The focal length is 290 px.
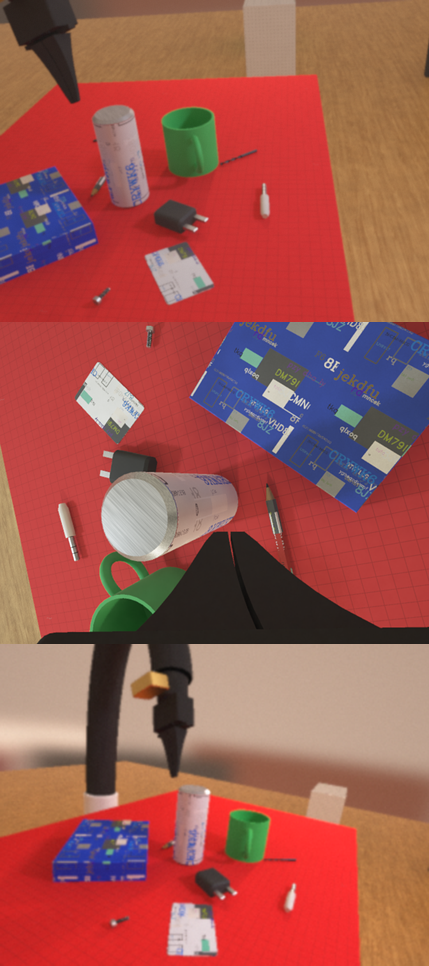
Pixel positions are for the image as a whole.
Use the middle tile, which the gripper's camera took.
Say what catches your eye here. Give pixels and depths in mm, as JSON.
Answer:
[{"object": "card", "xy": [108, 402], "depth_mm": 337}, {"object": "box", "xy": [327, 394], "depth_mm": 226}, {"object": "can", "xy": [164, 511], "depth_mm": 162}, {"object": "pencil", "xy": [277, 530], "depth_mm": 264}, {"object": "charger", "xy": [127, 464], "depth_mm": 303}, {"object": "plug", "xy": [68, 529], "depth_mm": 349}]

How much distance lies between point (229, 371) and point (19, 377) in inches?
11.91

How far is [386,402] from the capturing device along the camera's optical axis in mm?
211

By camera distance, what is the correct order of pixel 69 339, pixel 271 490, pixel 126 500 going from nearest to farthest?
1. pixel 126 500
2. pixel 271 490
3. pixel 69 339

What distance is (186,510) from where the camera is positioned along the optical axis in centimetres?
17.4

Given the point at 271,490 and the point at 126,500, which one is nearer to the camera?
the point at 126,500

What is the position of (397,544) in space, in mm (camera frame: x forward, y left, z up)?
(239, -152, -51)

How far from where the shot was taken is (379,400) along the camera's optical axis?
21.3 centimetres

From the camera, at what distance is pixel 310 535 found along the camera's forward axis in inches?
10.33

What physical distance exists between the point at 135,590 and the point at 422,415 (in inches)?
10.24

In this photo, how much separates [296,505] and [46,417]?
323 millimetres

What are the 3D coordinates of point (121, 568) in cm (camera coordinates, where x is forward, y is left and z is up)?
(33.6, 10.7, -9.9)

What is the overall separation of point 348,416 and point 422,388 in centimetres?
5.1

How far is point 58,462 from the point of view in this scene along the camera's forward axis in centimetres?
36.5

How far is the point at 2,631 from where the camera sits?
5.127ft

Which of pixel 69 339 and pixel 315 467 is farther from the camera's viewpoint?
pixel 69 339

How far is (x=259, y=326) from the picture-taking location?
24.3 cm

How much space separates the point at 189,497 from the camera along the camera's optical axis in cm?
18.4
